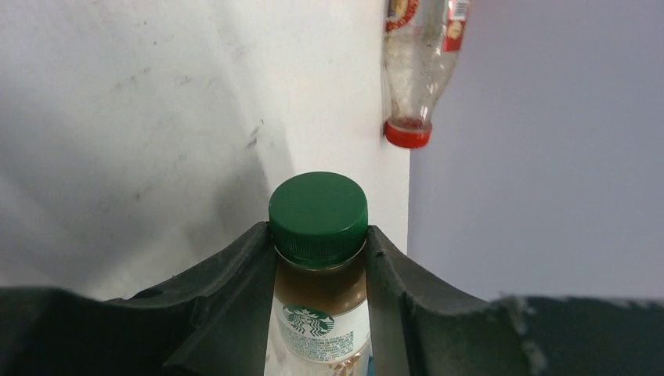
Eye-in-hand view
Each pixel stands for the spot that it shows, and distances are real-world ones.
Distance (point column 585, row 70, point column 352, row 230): 0.282 m.
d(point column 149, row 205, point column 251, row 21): 0.087 m.
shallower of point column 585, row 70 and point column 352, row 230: Point column 352, row 230.
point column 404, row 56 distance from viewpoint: 0.260 m.
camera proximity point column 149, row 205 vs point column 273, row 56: Point column 149, row 205.
